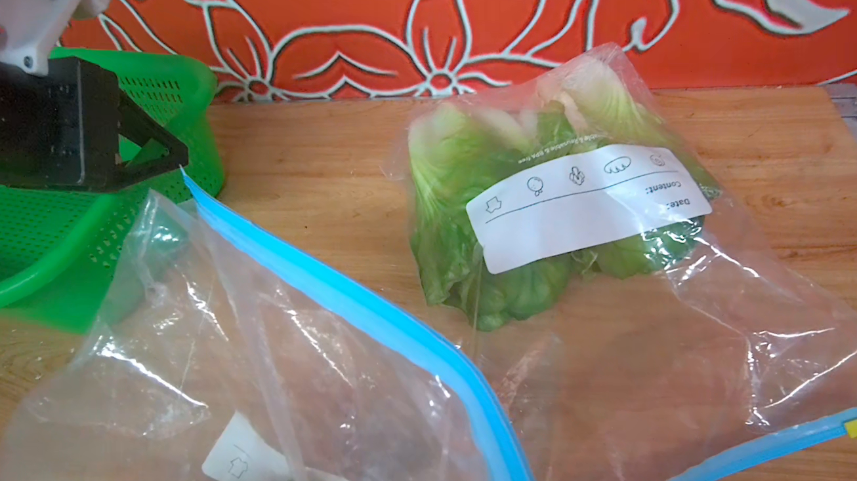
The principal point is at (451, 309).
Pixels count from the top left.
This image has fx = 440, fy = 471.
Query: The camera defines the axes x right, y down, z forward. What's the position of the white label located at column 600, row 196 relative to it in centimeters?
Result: (9.6, -5.9, 27.1)
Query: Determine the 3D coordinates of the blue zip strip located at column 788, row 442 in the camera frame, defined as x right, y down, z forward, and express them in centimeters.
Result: (20.5, 7.9, 26.2)
